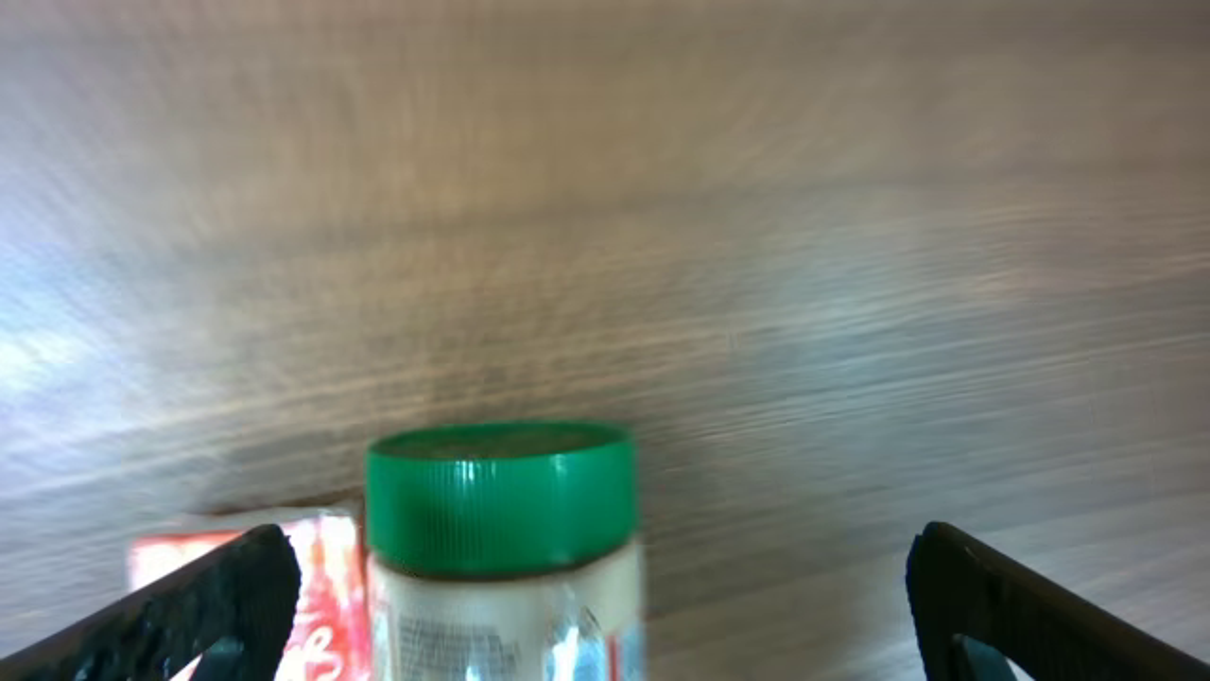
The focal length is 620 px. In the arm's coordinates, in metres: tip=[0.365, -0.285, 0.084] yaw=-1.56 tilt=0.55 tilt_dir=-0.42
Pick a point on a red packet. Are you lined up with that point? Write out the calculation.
Red packet: at (326, 606)
Going straight down, the gripper lands at: (567, 517)
Error right in the picture ≈ -0.051 m
Error up in the picture ≈ -0.029 m
Picture right, in the arm's axes = (cos(yaw), sin(yaw)) = (cos(-1.56), sin(-1.56)) = (0.011, -1.000)
Picture up, in the arm's axes = (-sin(yaw), cos(yaw)) = (1.000, 0.011)
Move = error right * picture right + error up * picture up = -0.051 * (0.011, -1.000) + (-0.029) * (1.000, 0.011) = (-0.030, 0.051) m
Goal = tip + move = (0.365, -0.285) + (-0.030, 0.051) = (0.335, -0.234) m
Length of the move = sqrt((-0.030)^2 + 0.051^2) = 0.059 m
Lined up (within 0.02 m)? 0.059 >= 0.02, so no
